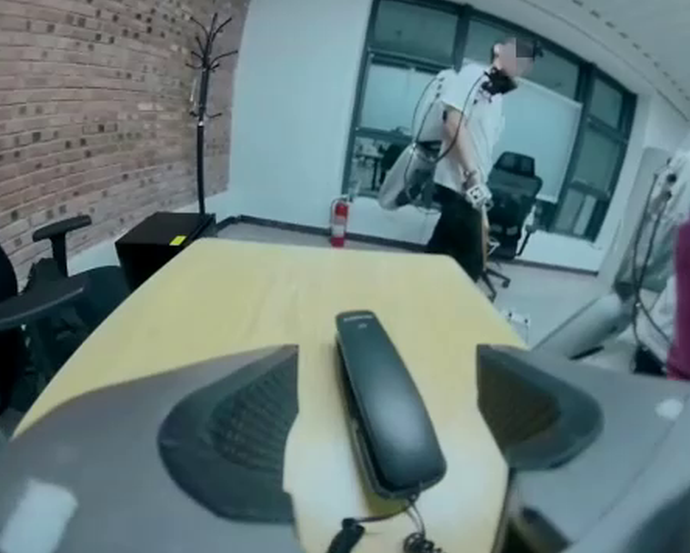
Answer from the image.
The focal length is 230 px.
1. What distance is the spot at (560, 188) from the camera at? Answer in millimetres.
1878 mm
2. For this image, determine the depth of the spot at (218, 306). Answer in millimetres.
331 mm
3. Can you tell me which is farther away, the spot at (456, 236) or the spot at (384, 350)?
the spot at (456, 236)
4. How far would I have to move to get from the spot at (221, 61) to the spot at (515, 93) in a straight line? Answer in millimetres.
2784 mm
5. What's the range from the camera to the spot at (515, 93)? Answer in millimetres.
1494 mm
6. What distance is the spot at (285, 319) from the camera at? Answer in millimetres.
328 mm
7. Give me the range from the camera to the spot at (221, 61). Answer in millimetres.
1367 mm
